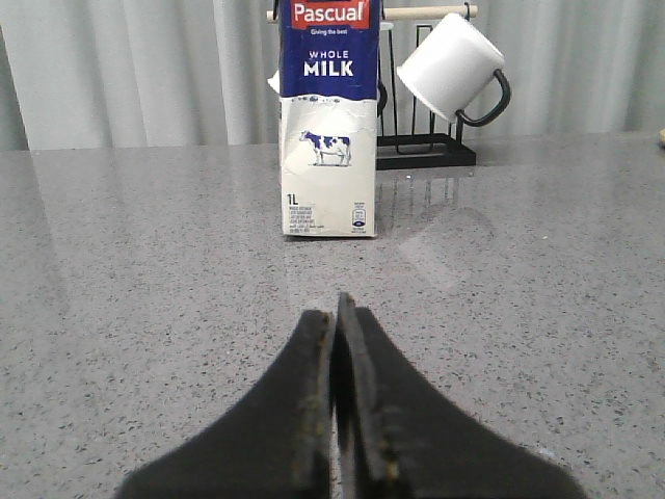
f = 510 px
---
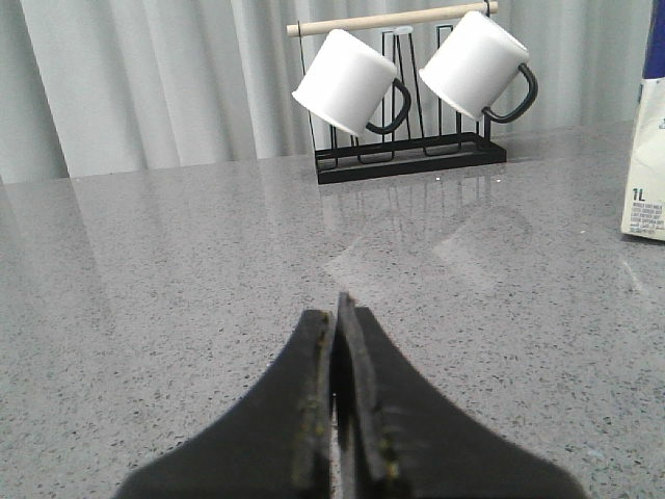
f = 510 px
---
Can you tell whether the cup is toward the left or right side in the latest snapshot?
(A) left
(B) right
(B)
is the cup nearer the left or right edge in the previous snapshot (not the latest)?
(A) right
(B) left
(A)
